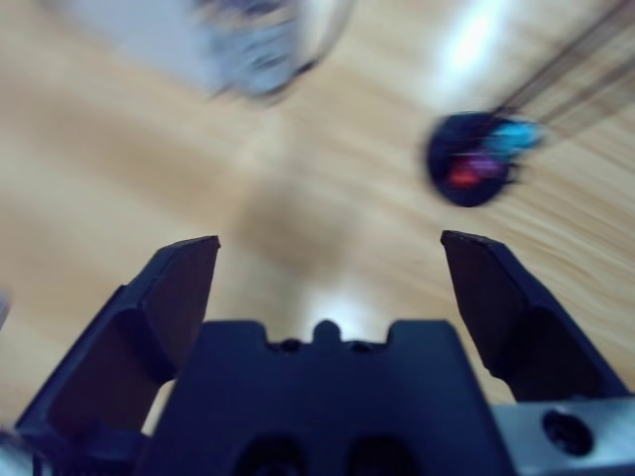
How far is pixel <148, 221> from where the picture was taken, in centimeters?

approximately 30.2 cm

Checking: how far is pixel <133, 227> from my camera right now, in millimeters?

approximately 300 mm

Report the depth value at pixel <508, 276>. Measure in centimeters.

approximately 7.9 cm

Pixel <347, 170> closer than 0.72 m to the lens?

yes

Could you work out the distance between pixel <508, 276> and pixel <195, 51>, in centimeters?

approximately 30.8 cm

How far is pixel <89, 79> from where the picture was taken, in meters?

approximately 0.310 m

